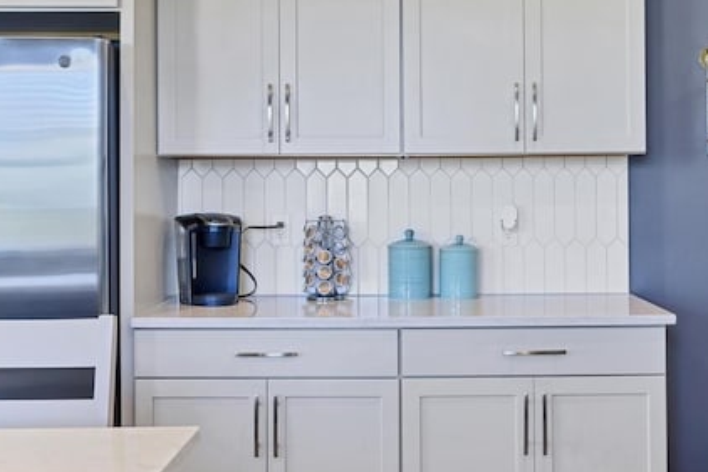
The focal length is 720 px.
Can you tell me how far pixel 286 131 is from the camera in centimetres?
242

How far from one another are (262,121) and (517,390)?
119 cm

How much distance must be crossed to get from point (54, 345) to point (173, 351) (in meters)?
0.71

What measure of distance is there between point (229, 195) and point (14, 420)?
138cm

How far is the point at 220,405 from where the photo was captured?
2200 millimetres

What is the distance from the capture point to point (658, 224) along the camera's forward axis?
8.41 ft

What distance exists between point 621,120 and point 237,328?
4.57 feet

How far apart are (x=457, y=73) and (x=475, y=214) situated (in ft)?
1.83

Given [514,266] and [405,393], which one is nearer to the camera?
[405,393]

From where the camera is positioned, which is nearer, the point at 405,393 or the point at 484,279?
the point at 405,393

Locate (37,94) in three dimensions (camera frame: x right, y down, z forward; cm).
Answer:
(-89, -40, 211)

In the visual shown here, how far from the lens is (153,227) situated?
2.46 meters

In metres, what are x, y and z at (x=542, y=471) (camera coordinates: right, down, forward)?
(0.56, 0.69, 2.14)

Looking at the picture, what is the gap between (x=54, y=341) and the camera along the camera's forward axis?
1.52 m

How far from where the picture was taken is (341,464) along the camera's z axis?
2.18 m

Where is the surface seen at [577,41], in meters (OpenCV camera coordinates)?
(0.74, -0.64, 2.31)

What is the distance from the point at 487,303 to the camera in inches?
95.0

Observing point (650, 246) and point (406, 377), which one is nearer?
point (406, 377)

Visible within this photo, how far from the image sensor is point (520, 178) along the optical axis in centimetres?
264

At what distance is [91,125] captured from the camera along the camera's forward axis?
212cm

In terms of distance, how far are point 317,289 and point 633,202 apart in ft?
3.90
